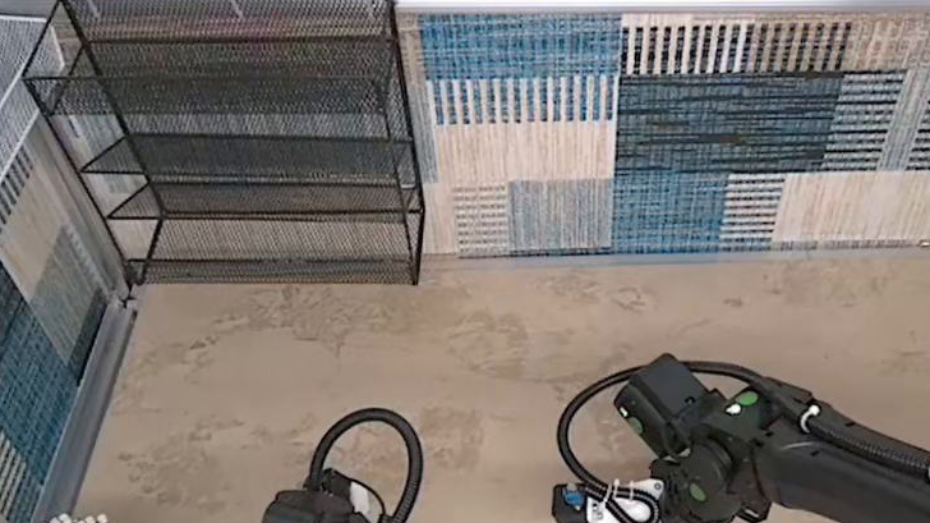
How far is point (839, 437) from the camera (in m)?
0.620
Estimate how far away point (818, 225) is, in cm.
124.5
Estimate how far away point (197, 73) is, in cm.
105.1
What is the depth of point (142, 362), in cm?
114.2
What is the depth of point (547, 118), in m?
1.118
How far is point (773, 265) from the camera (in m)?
1.238
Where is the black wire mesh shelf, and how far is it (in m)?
(220, 137), 1.119 m
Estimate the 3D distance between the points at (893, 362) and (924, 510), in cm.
62.0
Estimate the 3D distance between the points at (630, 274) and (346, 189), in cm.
36.6
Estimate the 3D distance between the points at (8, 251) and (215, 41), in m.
0.314
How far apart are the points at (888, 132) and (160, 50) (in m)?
0.824
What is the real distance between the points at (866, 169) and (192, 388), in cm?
84.9
